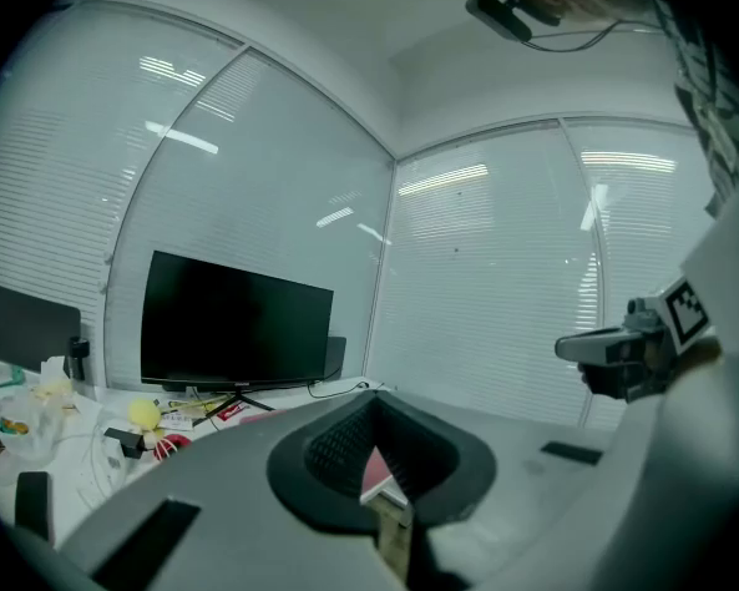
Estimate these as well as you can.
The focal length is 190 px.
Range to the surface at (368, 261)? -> Approx. 115.6 centimeters.
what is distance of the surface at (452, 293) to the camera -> Approx. 89.2 centimeters.
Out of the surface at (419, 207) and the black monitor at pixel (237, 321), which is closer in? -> The black monitor at pixel (237, 321).
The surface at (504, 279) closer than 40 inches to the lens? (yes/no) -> Yes.
